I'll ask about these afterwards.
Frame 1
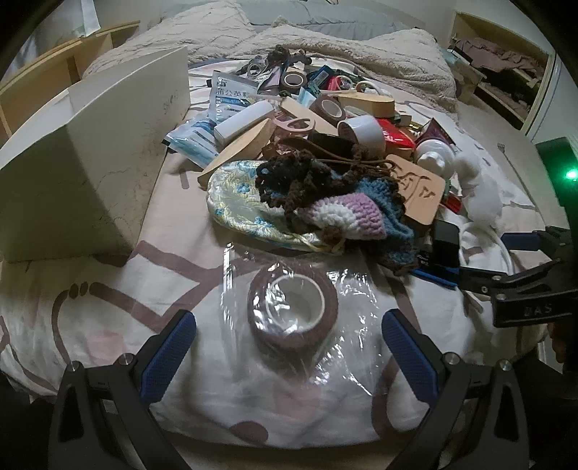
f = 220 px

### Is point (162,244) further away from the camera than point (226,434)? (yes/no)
yes

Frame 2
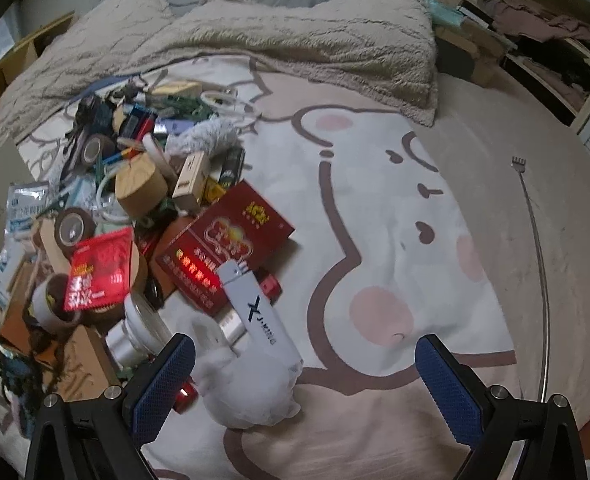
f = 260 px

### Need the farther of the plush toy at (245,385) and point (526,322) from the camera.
point (526,322)

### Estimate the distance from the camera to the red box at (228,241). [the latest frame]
about 0.165 m

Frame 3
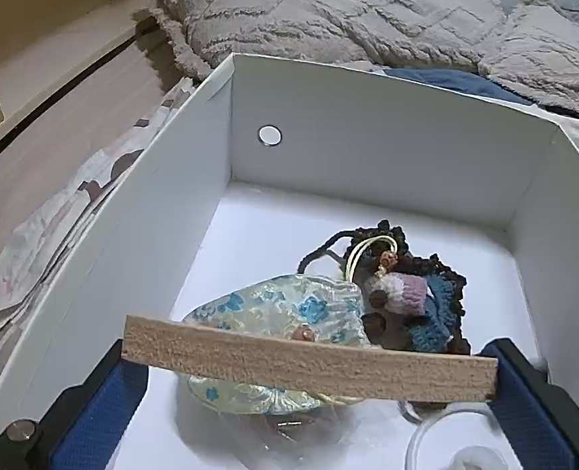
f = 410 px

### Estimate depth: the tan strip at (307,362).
about 0.093 m

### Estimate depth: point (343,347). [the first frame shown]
about 0.107 m

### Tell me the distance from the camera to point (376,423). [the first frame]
about 0.083 m

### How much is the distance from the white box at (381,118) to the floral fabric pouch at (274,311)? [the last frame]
about 0.160 m

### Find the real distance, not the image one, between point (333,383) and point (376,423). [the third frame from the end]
about 0.036 m

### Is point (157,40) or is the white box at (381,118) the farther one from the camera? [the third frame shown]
point (157,40)

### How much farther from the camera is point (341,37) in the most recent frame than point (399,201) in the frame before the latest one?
0.277 m

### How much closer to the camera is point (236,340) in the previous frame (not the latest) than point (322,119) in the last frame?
0.133 m

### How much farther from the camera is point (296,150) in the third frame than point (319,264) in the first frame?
0.183 m

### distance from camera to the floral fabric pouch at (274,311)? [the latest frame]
about 0.208 m

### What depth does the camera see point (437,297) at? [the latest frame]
about 0.230 m

